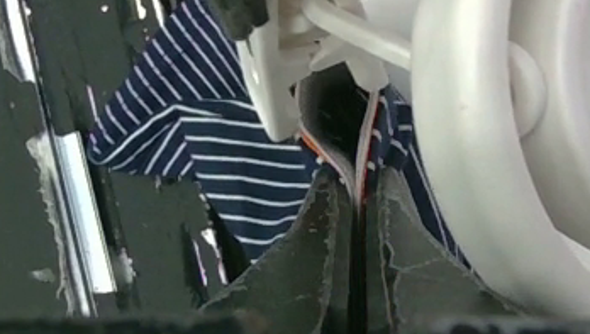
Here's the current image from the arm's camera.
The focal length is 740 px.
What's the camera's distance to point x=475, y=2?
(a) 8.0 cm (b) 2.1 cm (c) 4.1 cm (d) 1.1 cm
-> a
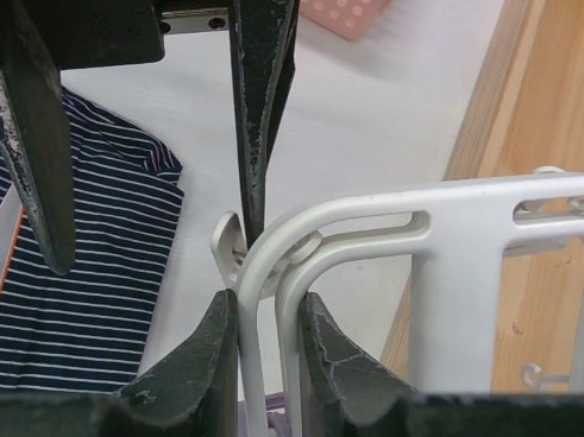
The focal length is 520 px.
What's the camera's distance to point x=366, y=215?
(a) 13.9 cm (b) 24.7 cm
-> a
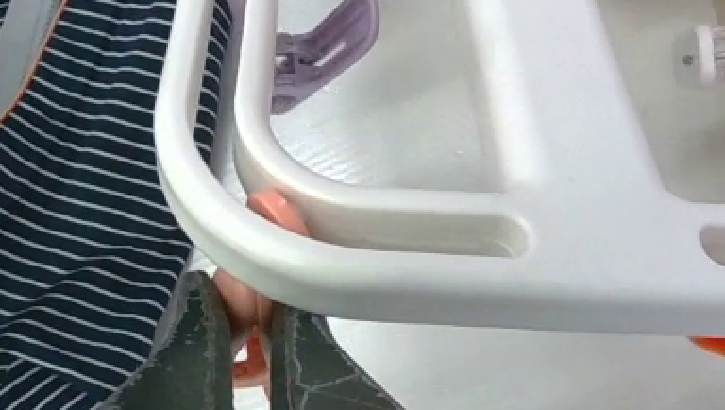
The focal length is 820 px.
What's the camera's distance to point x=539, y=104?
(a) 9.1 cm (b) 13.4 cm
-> b
